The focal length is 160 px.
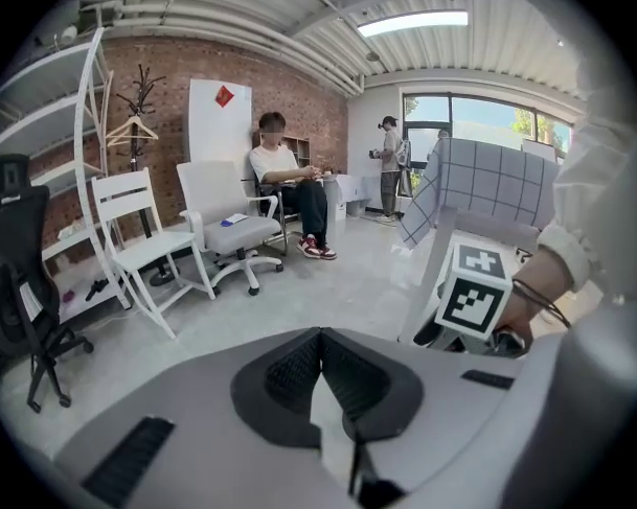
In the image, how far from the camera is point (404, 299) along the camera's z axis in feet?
2.951

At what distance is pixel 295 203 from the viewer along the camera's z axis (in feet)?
3.860

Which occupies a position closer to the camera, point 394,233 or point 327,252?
point 327,252

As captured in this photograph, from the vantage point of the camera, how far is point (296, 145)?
2.020 m

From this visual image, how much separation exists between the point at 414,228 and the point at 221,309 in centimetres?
100.8

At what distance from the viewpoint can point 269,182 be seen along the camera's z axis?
1152 mm

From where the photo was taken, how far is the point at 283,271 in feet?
3.916

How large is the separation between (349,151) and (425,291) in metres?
3.504

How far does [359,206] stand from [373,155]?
103.4 centimetres

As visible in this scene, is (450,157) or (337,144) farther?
(337,144)

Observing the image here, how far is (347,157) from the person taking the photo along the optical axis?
3.152 meters

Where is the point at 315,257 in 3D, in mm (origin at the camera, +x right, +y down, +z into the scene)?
(-21, 21, 1074)

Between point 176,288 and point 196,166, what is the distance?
35.09 inches

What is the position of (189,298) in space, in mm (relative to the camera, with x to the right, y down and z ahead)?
(-855, 297, 868)

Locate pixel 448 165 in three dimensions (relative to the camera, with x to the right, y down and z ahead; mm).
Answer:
(332, -226, 309)

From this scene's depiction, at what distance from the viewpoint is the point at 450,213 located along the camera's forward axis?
1.229 feet

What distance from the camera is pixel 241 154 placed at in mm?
1098

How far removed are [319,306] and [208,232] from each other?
2.524 ft

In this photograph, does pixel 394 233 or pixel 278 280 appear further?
pixel 394 233

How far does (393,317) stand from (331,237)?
1226 mm

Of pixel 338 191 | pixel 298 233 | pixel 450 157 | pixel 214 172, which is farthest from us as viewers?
pixel 338 191

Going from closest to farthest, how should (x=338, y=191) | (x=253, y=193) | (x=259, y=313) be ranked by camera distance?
(x=259, y=313)
(x=253, y=193)
(x=338, y=191)

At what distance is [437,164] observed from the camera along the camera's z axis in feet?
1.075
